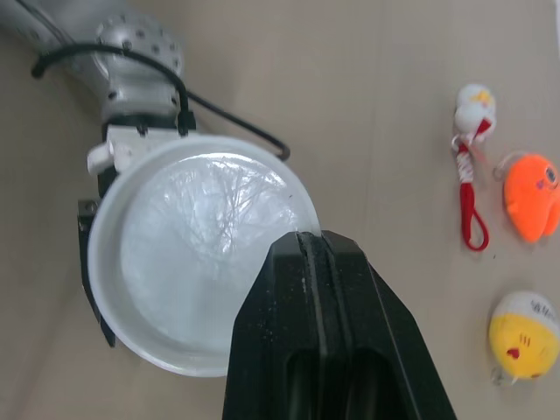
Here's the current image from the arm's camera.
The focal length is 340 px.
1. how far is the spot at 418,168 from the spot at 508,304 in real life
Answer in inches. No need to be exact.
7 in
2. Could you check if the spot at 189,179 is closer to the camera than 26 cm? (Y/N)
Y
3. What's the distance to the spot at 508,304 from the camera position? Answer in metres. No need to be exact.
0.37 m
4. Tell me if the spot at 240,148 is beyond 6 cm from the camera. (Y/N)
Y
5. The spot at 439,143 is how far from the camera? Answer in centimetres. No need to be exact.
41 cm
